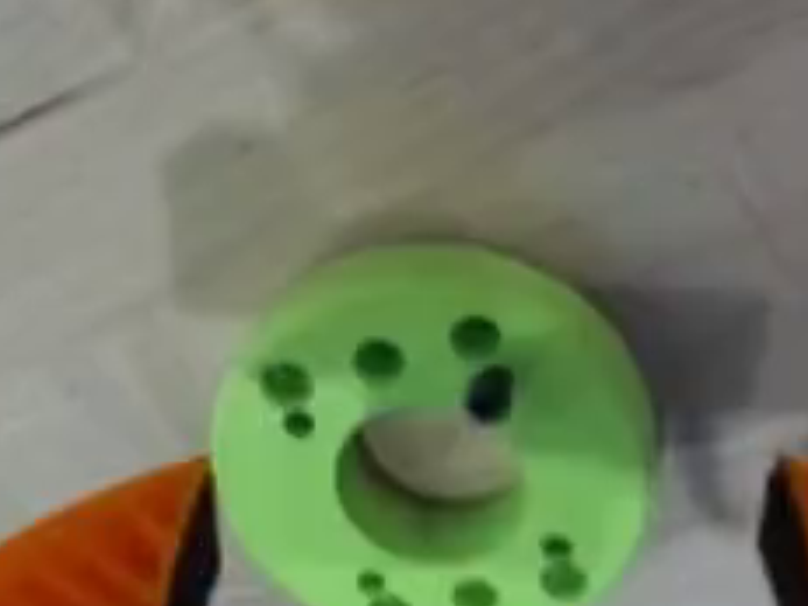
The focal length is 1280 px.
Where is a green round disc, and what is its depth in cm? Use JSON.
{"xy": [435, 572], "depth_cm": 26.2}
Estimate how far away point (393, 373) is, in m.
0.24
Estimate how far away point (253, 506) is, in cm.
25.9
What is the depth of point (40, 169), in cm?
24.8
